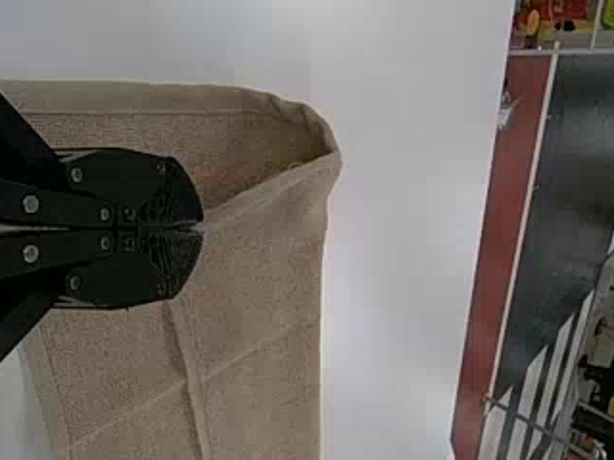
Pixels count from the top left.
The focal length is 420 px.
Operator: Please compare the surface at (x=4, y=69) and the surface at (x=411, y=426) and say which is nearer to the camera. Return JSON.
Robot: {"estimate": "surface at (x=4, y=69)"}
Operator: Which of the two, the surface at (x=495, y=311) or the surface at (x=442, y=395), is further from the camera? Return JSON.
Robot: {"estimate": "surface at (x=495, y=311)"}
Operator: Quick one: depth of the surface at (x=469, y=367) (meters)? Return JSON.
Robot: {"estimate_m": 2.965}
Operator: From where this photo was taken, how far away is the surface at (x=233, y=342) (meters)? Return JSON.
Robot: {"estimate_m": 0.319}
